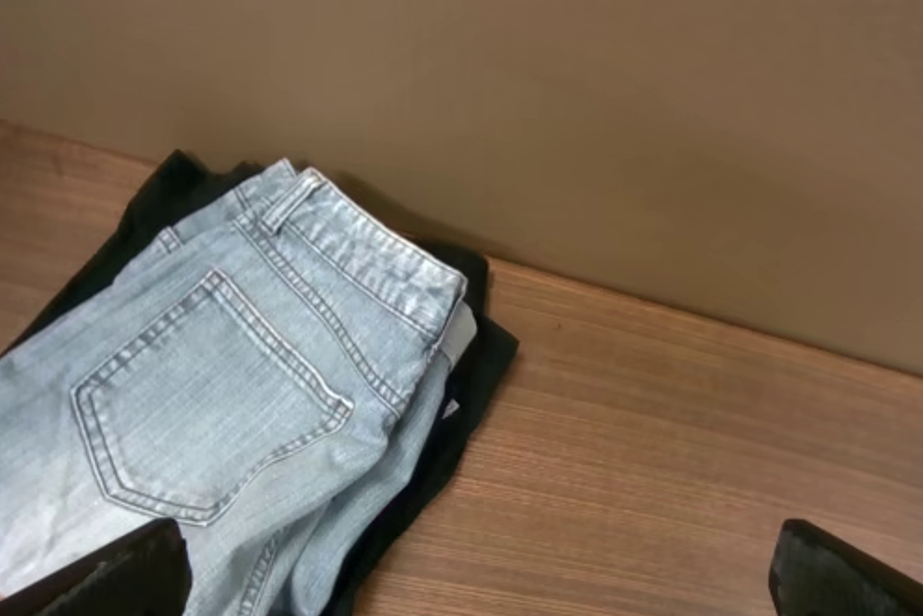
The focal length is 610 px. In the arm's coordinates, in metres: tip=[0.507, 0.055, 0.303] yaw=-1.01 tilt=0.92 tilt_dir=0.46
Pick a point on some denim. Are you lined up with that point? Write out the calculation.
Denim: pixel (200, 402)
Going straight down, the gripper lands at: (408, 612)
Gap right in the image ≈ -0.134 m
Gap up in the image ≈ 0.111 m
Image right, in the arm's axes = (cos(yaw), sin(yaw)) = (cos(-1.01), sin(-1.01)) = (0.532, -0.847)
Image up, in the arm's axes = (-sin(yaw), cos(yaw)) = (0.847, 0.532)
Move = gap right × image right + gap up × image up = -0.134 × (0.532, -0.847) + 0.111 × (0.847, 0.532) = (0.023, 0.173) m
New position = tip + move = (0.507, 0.055) + (0.023, 0.173) = (0.530, 0.228) m
Distance to move = √(0.023² + 0.173²) = 0.175 m
Lined up (within 0.02 m)? 0.175 ≥ 0.02, so no
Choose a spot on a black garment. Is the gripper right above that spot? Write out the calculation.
Black garment: pixel (179, 188)
Going straight down, the gripper lands at: (408, 612)
Gap right in the image ≈ -0.190 m
Gap up in the image ≈ 0.284 m
Image right, in the arm's axes = (cos(yaw), sin(yaw)) = (cos(-1.01), sin(-1.01)) = (0.532, -0.847)
Image up, in the arm's axes = (-sin(yaw), cos(yaw)) = (0.847, 0.532)
Move = gap right × image right + gap up × image up = -0.190 × (0.532, -0.847) + 0.284 × (0.847, 0.532) = (0.139, 0.312) m
New position = tip + move = (0.507, 0.055) + (0.139, 0.312) = (0.646, 0.367) m
Distance to move = √(0.139² + 0.312²) = 0.342 m
Lined up (within 0.02 m)? 0.342 ≥ 0.02, so no
